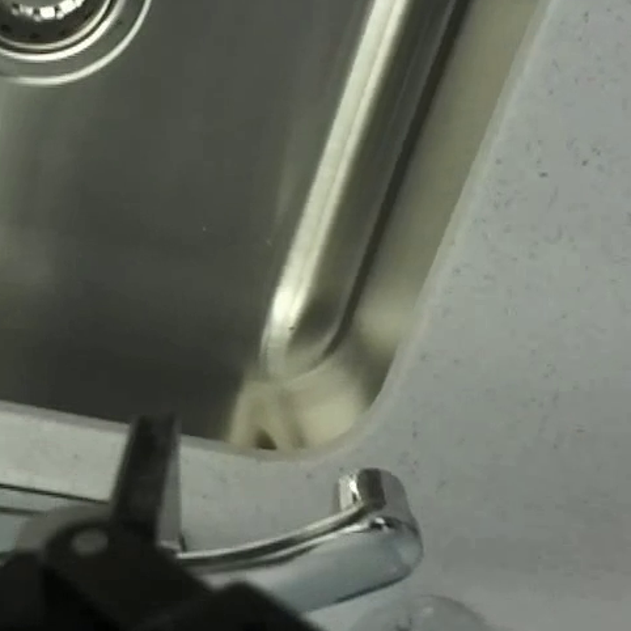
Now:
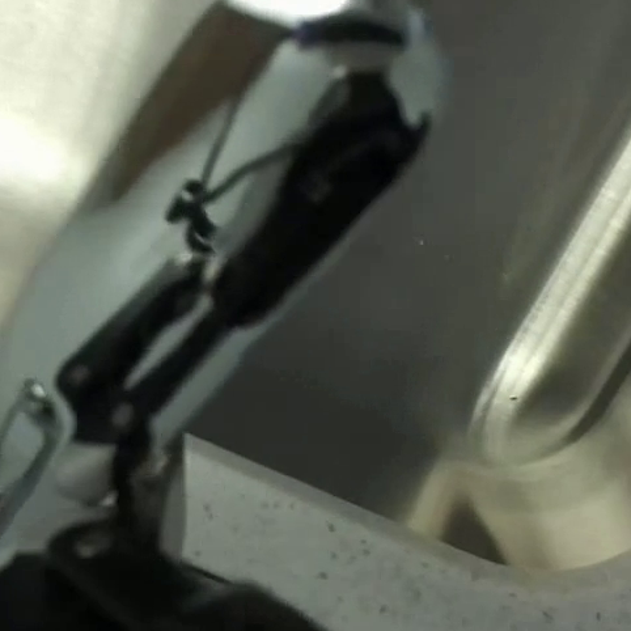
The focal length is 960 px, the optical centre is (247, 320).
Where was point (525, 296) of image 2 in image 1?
[284, 254]
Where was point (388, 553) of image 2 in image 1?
[200, 458]
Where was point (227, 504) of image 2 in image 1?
[89, 451]
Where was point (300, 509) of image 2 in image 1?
hidden
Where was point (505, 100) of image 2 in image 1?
[241, 116]
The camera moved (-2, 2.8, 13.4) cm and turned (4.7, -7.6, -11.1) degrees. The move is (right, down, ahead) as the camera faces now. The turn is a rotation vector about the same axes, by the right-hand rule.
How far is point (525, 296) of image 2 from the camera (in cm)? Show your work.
Same point in image 1: (284, 254)
Lens distortion: small
Without the rotation = (284, 254) rotated by (-4.7, 7.6, 11.1) degrees = (417, 353)
Disparity in x = 417 - 525 = -108 px
Pixels from centre = 417 - 247 = 170 px
Depth = (focal length * move right - pixels from centre * move ahead) / disparity = (960 * (-2) - 170 * 13.4) / (-108) = (-1920 - 2278) / (-108) = -4198 / (-108) = 38.9 cm
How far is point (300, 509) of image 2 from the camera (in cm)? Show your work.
Same point in image 1: hidden, so can't triangulate
Estimated depth ~ 28.0 cm
